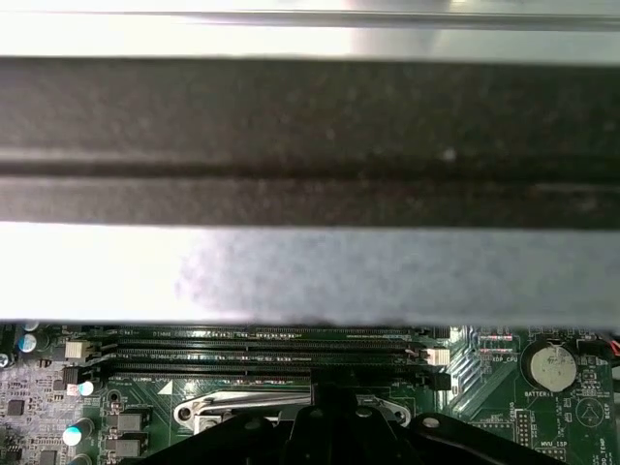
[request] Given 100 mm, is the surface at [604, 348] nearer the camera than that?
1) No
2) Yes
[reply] 1) No
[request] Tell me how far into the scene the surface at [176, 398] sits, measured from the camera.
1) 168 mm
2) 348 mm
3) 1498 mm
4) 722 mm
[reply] 1) 168 mm
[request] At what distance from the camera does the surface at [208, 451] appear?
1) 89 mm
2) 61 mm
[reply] 1) 89 mm
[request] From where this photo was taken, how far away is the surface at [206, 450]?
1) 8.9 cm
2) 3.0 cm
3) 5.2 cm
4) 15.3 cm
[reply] 1) 8.9 cm
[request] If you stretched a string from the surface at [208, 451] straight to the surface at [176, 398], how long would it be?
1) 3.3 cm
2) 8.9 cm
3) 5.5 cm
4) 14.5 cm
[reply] 2) 8.9 cm
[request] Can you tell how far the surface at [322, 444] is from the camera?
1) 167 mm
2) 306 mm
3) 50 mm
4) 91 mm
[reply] 4) 91 mm
